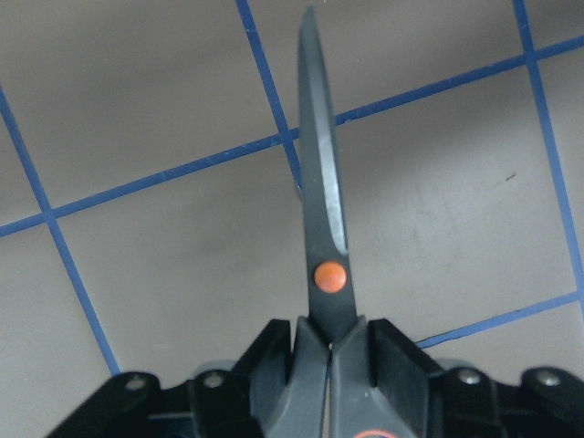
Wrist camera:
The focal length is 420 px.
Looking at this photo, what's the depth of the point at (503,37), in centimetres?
about 39 centimetres
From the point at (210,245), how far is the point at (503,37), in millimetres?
about 340 millimetres
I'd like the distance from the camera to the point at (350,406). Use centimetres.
about 13 centimetres
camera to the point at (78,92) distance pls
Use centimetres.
about 39 centimetres
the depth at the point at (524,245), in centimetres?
about 42 centimetres
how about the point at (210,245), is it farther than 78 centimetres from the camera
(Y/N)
N
